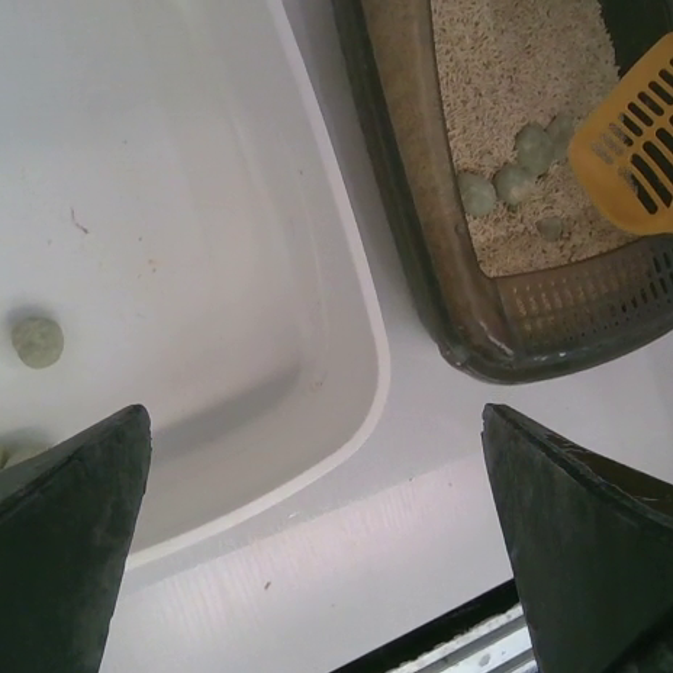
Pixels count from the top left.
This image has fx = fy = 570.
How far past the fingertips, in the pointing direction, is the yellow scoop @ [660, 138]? 10 in.
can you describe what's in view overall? a white bin on the left holds a roundish greenish-grey clump, with more partly hidden by the gripper. on the right there's a dark see-through tray of tan grainy material with several similar clumps and a yellow slotted scoop. two dark gripper fingers show at the bottom, above a white surface.
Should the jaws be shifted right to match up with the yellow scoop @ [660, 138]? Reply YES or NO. YES.
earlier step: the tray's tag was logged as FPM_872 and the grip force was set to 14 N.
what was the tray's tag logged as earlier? the tray's tag was logged as FPM_872.
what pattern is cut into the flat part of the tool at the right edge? rows of long slots
